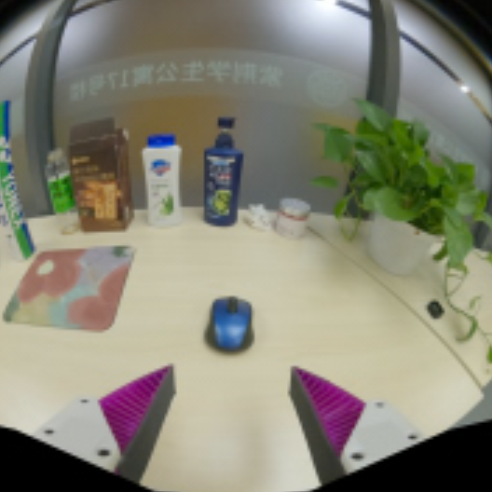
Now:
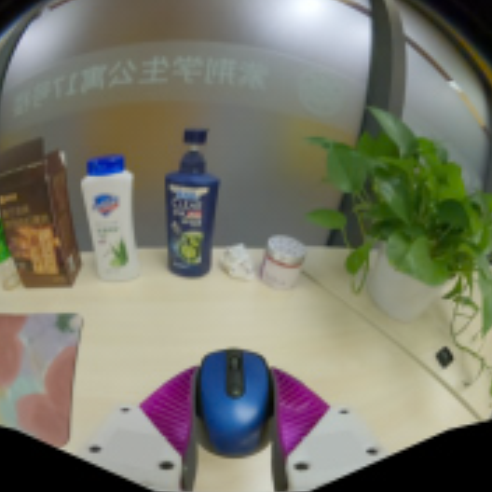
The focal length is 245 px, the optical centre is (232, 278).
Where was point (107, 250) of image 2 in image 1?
[158, 201]
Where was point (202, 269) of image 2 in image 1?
[230, 220]
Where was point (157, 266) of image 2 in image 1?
[195, 218]
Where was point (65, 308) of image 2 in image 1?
[120, 243]
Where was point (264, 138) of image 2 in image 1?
[281, 125]
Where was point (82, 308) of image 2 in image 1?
[134, 243]
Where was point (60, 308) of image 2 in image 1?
[115, 243]
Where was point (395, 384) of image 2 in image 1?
[382, 316]
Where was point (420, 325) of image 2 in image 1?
[414, 282]
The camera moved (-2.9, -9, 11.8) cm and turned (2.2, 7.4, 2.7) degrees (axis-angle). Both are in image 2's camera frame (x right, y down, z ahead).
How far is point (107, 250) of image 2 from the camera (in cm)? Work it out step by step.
Same point in image 1: (158, 201)
Lens distortion: too large to triangulate
Depth by eye ≈ 34.4 cm
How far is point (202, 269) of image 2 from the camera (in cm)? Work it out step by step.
Same point in image 1: (230, 220)
Lens distortion: small
Corrected for the turn = (230, 220) rotated by (-2.2, -7.4, -2.7) degrees = (196, 230)
Disparity in y = 230 - 269 = -39 px
Pixels from centre = 230 - 278 = -48 px
Depth = (focal length · move down - pixels from centre · move ahead) / disparity = (245 · (-9) - (-48) · 11.8) / (-39) = (-2205 - (-566.4)) / (-39) = -1638.6 / (-39) = 42.0 cm
